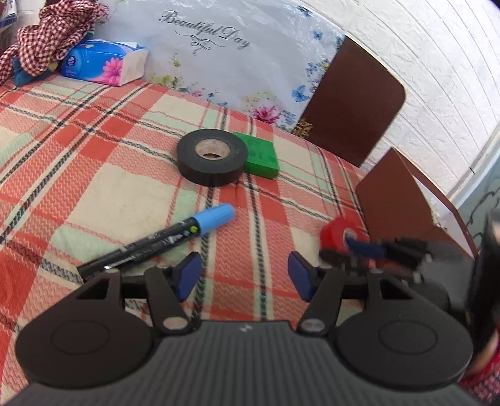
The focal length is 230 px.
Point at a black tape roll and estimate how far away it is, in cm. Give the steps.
Pixel: (211, 157)
Edge pixels: (177, 158), (247, 158)
Span in pixels = 247 - 177 = 70 px
True span: about 7.1 cm
Depth = focal length * true span / span in pixels = 230 * 7.1 / 70 = 23.3 cm
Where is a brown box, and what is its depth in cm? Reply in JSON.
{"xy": [396, 196], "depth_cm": 28.2}
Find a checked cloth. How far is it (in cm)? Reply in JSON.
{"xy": [91, 179], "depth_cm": 17.0}
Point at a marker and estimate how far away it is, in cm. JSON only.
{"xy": [203, 221], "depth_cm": 17.7}
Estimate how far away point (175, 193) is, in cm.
20.5
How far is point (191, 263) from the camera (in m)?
0.12
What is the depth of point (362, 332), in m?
0.05
